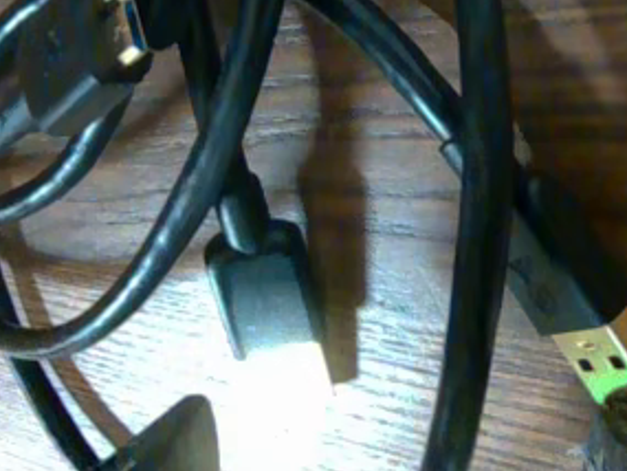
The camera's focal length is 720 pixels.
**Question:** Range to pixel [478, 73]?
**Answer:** 78 millimetres

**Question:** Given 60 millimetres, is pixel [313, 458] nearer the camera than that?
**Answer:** no

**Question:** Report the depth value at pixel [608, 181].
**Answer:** 88 millimetres

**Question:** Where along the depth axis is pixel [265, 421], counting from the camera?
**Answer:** 138 millimetres

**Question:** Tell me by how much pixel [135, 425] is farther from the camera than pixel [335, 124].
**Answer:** 52 millimetres

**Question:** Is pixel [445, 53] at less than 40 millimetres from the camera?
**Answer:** no

